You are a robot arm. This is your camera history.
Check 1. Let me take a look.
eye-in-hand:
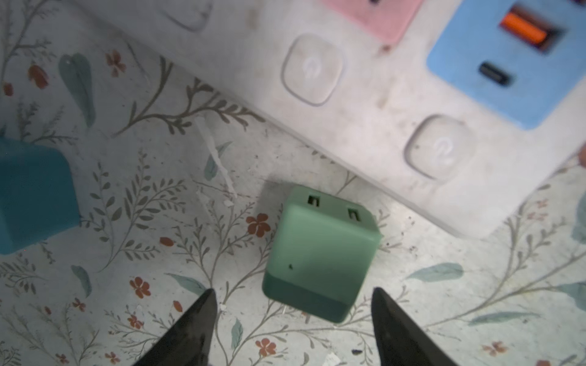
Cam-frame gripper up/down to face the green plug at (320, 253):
Up.
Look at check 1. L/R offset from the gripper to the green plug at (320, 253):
0.01 m right.
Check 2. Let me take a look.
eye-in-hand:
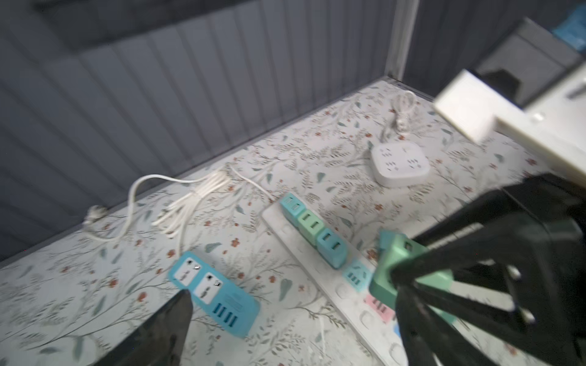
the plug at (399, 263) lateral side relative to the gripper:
Right.
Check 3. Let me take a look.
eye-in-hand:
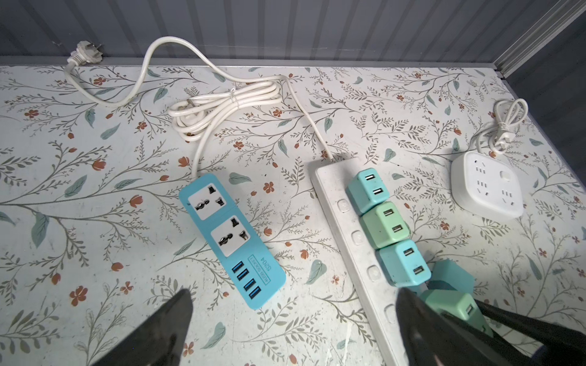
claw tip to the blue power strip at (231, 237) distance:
0.16 m.
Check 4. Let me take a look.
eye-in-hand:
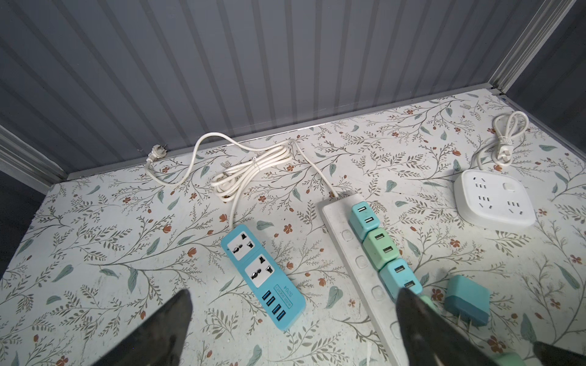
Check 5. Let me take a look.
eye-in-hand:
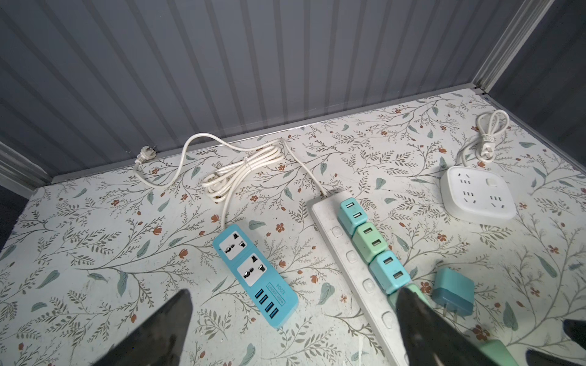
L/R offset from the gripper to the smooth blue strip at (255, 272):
0.05 m left.
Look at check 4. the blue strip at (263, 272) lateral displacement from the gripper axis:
0.04 m left.
